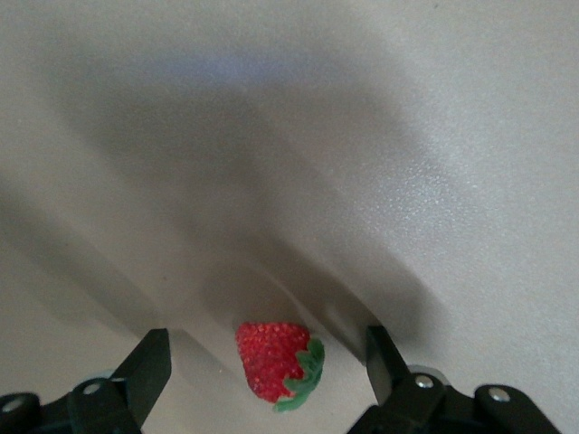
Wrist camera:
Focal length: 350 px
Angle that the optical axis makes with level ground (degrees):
74°
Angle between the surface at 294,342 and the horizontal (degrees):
62°
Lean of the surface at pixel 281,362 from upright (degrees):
51°
